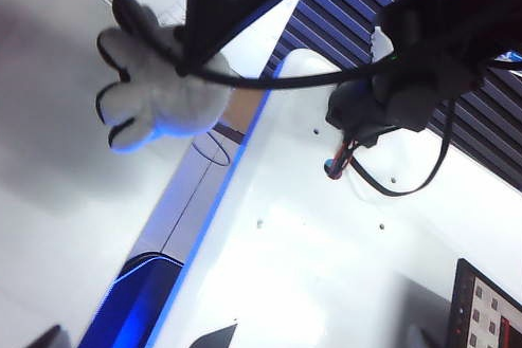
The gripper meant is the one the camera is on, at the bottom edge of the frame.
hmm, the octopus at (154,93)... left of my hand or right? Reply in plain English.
Relative to my fingers, the octopus at (154,93) is on my left.
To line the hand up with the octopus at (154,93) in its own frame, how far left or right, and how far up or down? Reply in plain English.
In gripper coordinates, pointing the fingers straight at the octopus at (154,93) calls for a shift of 0.062 metres left and 0.023 metres down.
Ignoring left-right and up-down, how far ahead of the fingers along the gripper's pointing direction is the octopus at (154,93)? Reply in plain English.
The forward distance from the fingertips along the tool axis to the octopus at (154,93) is 0.174 metres.
